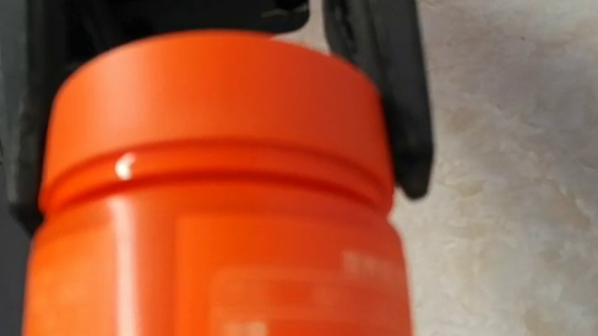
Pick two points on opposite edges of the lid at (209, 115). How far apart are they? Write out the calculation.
Physical size ≈ 4.6 cm
Edges: (50, 120), (381, 110)
Apparent size = sqrt((381 - 50)^2 + (120 - 110)^2) = 331 px
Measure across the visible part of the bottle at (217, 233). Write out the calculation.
Physical size ≈ 4.5 cm
Edges: (37, 233), (395, 233)
Apparent size = 395 - 37 = 358 px
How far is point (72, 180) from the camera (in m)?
0.077
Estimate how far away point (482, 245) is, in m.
0.351
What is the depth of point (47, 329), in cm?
6.9
